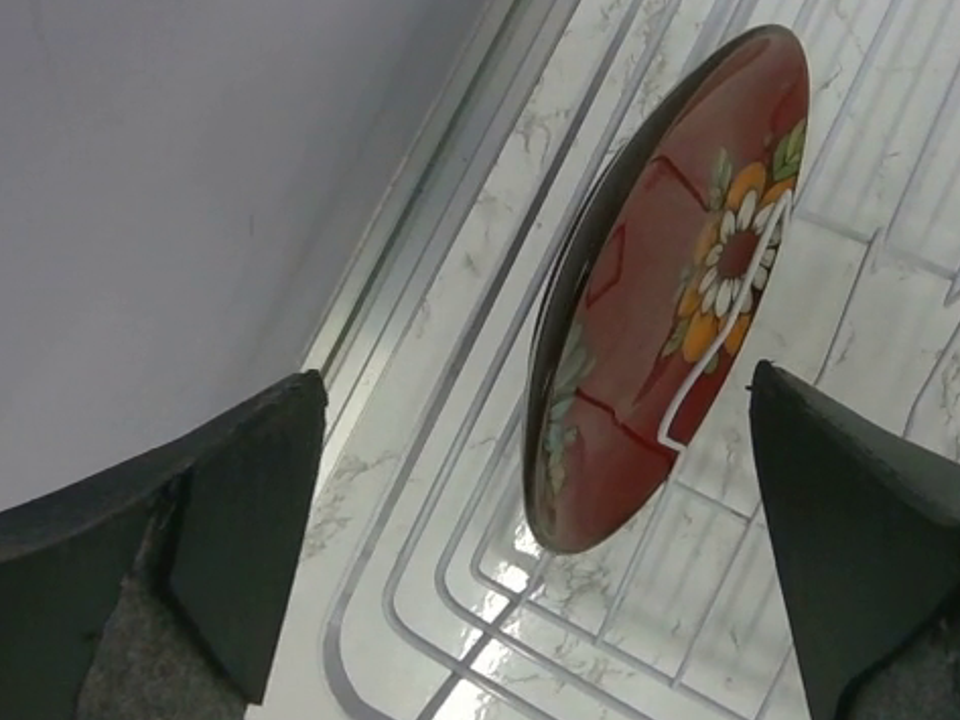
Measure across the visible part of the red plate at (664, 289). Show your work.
True size ≈ 14.6 cm
Edge pixels: (548, 550), (762, 27)
Size in the image = √((762 - 548)² + (550 - 27)²) = 565 px
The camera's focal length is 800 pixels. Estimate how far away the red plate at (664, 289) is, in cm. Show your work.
Depth = focal length · true size / size in the image = 800 · 14.6 / 565 = 20.7 cm
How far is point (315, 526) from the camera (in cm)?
32.1
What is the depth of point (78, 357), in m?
0.237
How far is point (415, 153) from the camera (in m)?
0.367
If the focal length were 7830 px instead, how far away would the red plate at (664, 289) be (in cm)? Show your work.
Depth = focal length · true size / size in the image = 7830 · 14.6 / 565 = 202.3 cm
